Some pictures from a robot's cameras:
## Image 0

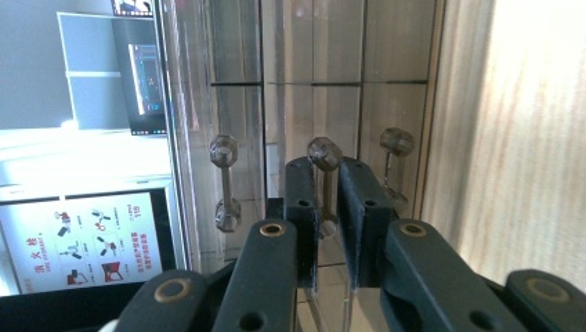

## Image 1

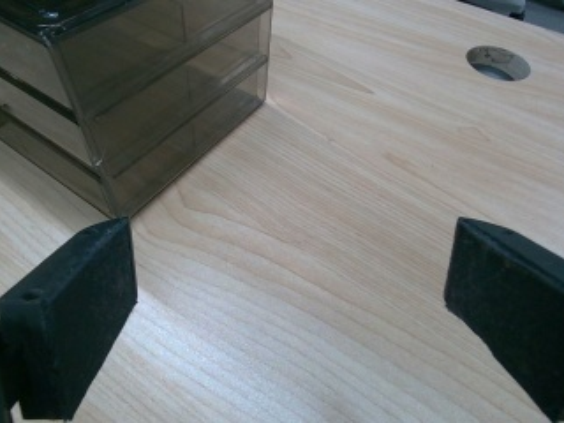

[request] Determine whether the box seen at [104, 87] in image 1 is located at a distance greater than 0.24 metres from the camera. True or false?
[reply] False
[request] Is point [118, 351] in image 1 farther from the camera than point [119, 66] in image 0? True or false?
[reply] False
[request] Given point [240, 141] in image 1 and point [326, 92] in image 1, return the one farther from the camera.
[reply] Point [326, 92] in image 1
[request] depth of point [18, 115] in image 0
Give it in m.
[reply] 1.50 metres
